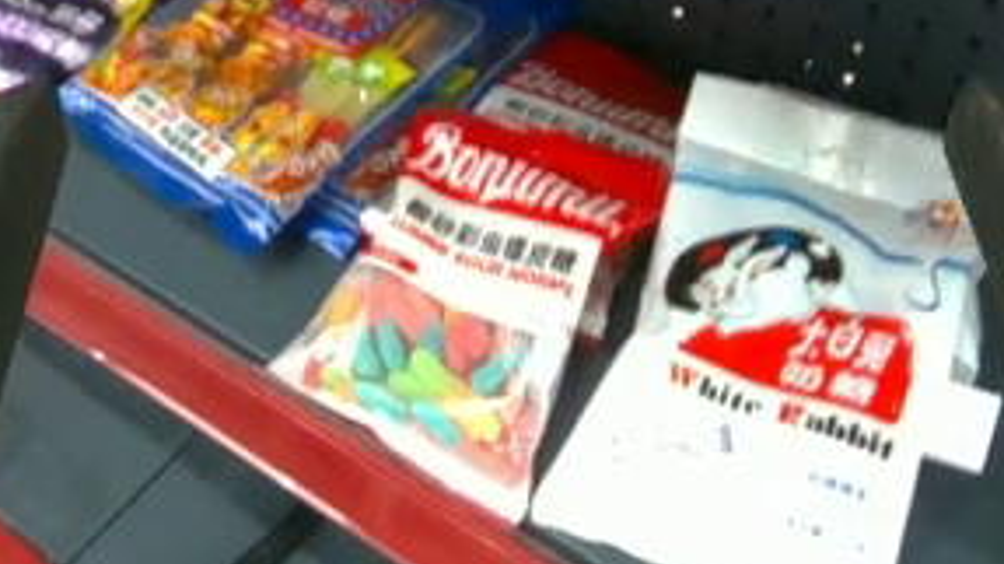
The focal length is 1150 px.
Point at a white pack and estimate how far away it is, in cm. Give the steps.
Position in the image: (778, 401)
Endpoints: (645, 297), (989, 415)
Size in the image = sqrt((989 - 645)**2 + (415 - 297)**2) = 364 px
Real size ~ 14.2 cm
Depth = focal length * real size / size in the image = 1150 * 14.2 / 364 = 44.9 cm
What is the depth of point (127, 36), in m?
0.666
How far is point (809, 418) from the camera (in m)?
0.453
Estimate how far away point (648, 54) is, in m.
0.673
